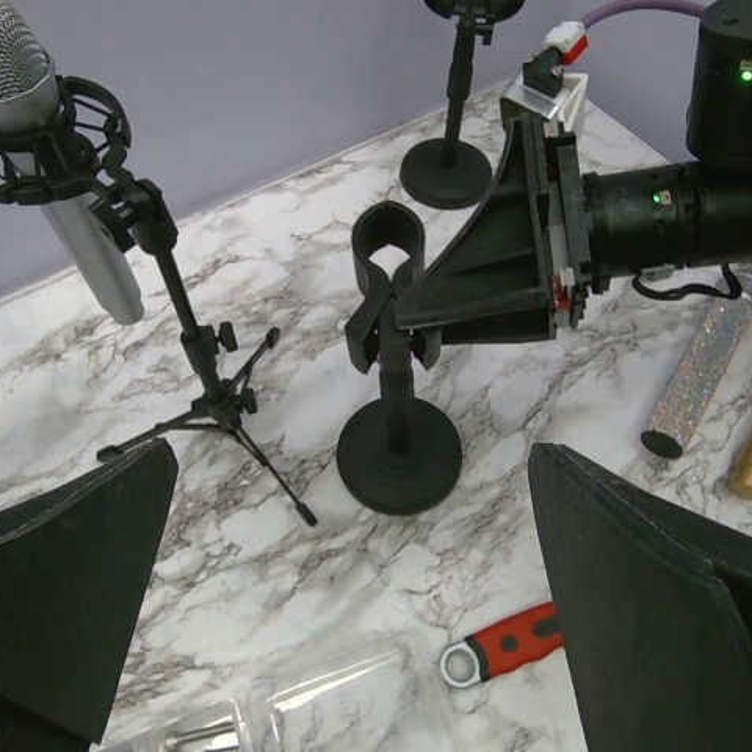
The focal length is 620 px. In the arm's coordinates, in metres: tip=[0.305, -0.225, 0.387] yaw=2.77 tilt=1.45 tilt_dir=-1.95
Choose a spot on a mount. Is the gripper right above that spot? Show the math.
Mount: at (38, 149)
Spot straight below the gripper: (354, 675)
Offset right in the image ~ -0.169 m
Offset up in the image ~ 0.208 m
Image right, in the arm's axes = (cos(yaw), sin(yaw)) = (cos(2.77), sin(2.77)) = (-0.932, 0.363)
Image up, in the arm's axes = (-sin(yaw), cos(yaw)) = (-0.363, -0.932)
Move = offset right * image right + offset up * image up = -0.169 * (-0.932, 0.363) + 0.208 * (-0.363, -0.932) = (0.082, -0.255) m
Goal = tip + move = (0.305, -0.225) + (0.082, -0.255) = (0.387, -0.480) m
Length of the move = sqrt(0.082**2 + (-0.255)**2) = 0.268 m
Lined up (within 0.02 m)? 0.268 >= 0.02, so no
